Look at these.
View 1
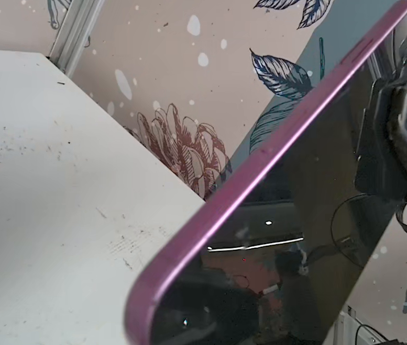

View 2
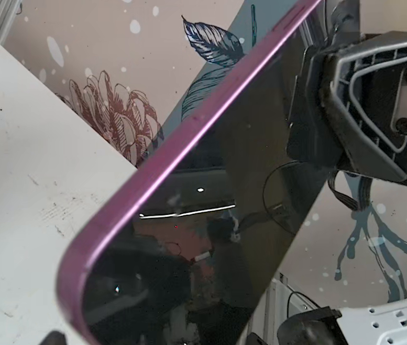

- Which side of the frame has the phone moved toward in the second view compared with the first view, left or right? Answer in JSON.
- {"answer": "left"}
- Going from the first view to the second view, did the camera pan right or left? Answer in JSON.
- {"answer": "right"}
